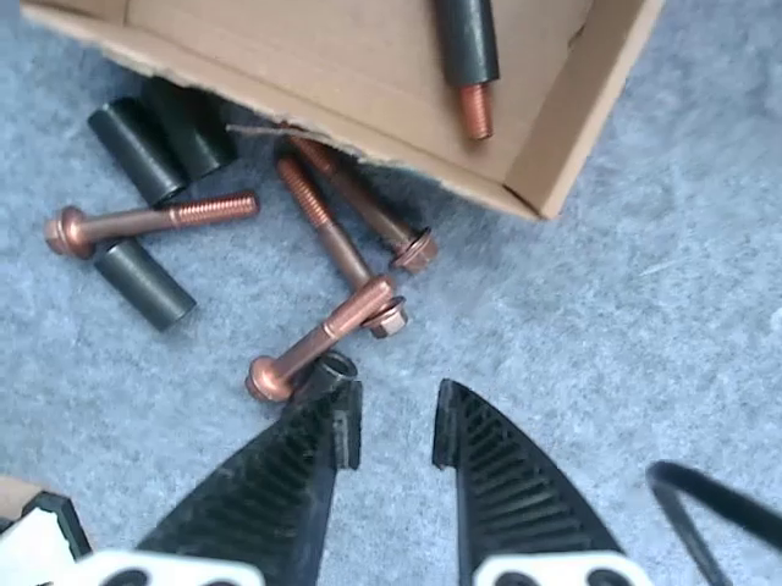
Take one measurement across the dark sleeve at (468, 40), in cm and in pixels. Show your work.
Real size ≈ 1.8 cm
Edge pixels: (441, 44), (495, 37)
Size in pixels = sqrt((495 - 441)^2 + (44 - 37)^2) = 54 px
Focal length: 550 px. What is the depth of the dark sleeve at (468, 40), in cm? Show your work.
Depth = focal length * real size / size in pixels = 550 * 1.8 / 54 = 18.3 cm
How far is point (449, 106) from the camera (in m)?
0.192
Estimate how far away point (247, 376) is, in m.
0.218
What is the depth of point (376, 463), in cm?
24.0
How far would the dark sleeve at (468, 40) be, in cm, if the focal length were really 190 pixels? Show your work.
Depth = focal length * real size / size in pixels = 190 * 1.8 / 54 = 6.3 cm
